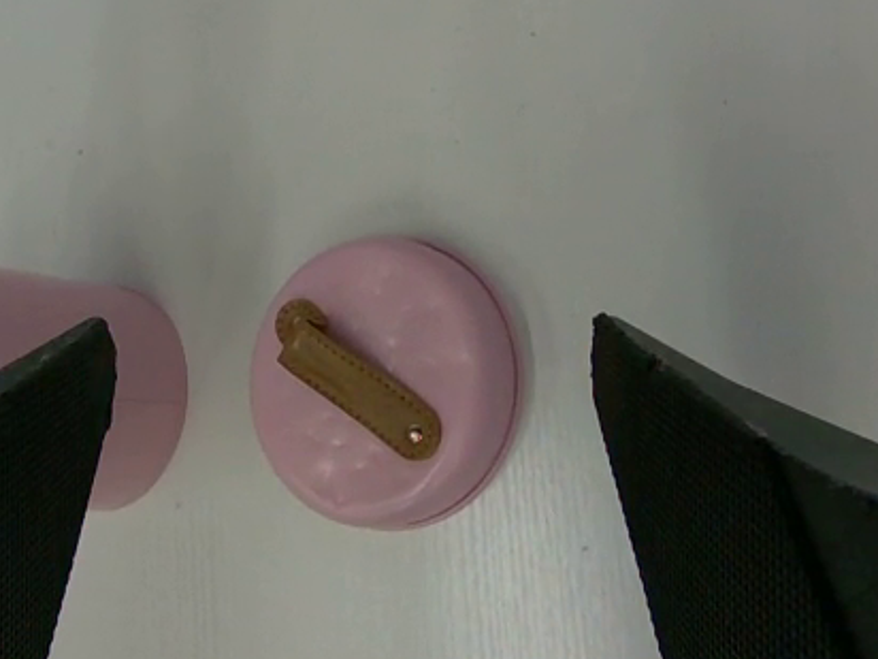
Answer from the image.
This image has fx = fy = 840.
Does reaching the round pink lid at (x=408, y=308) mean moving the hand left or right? right
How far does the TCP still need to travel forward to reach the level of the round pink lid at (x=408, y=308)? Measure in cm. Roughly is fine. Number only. 8
